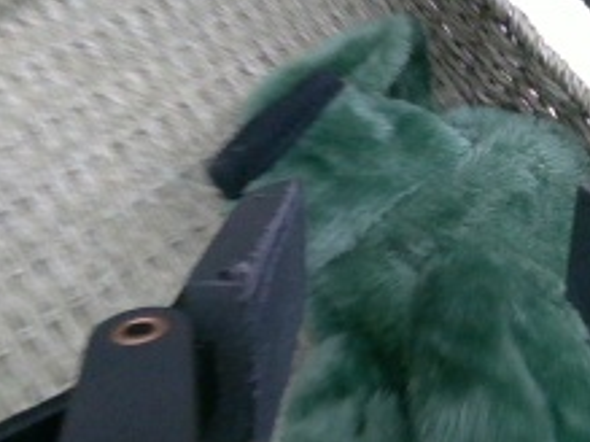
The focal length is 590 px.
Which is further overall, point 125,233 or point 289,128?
point 125,233

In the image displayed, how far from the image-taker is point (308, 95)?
0.18 m

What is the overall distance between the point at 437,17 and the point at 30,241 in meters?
0.18

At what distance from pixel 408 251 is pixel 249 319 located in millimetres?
99

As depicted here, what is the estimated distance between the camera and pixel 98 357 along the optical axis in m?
0.07

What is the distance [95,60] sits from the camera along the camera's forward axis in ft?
0.88

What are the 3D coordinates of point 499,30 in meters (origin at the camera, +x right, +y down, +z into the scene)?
(0.067, -0.062, 0.181)

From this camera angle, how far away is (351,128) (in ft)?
0.58

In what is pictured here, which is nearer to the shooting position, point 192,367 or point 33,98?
point 192,367

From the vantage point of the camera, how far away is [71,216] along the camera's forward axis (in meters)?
0.25

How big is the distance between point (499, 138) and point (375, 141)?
0.04 metres

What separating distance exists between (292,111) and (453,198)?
5.6 centimetres

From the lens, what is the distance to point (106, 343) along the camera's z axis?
7.0 centimetres

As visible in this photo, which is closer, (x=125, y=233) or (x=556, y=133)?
(x=556, y=133)

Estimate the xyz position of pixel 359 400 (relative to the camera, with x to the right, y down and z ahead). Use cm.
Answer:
(1.7, 4.6, 15.1)

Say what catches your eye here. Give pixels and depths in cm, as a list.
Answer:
- green woven basket (20, 136): 26.2 cm

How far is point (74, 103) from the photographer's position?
263 millimetres

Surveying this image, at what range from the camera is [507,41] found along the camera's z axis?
18.1 cm
